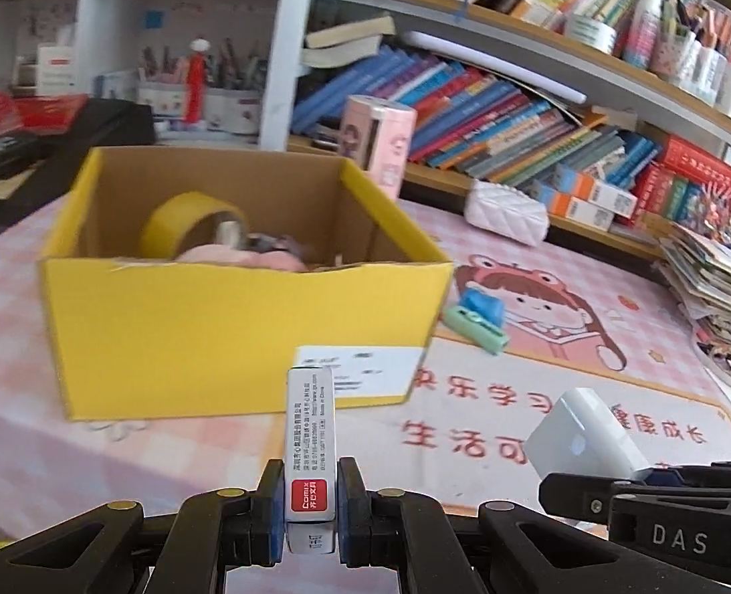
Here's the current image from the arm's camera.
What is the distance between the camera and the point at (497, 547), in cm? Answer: Around 8 cm.
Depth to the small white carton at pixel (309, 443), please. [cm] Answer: Around 13 cm.
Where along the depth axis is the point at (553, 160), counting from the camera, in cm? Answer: Roughly 81 cm.
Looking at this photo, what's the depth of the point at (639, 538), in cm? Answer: 13 cm.
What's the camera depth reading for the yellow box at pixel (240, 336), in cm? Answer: Roughly 28 cm from the viewpoint.
